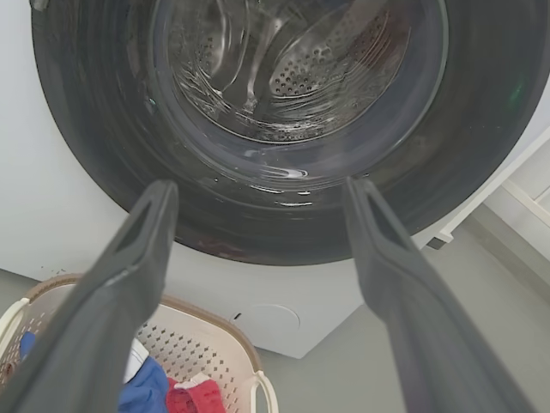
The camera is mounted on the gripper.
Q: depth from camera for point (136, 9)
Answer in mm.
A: 385 mm.
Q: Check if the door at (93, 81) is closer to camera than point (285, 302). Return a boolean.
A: True
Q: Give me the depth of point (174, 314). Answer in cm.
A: 57.1 cm.
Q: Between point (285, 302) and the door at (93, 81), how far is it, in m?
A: 0.424 m.
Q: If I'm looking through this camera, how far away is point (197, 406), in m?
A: 0.523 m.
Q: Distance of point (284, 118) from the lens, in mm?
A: 508 mm.
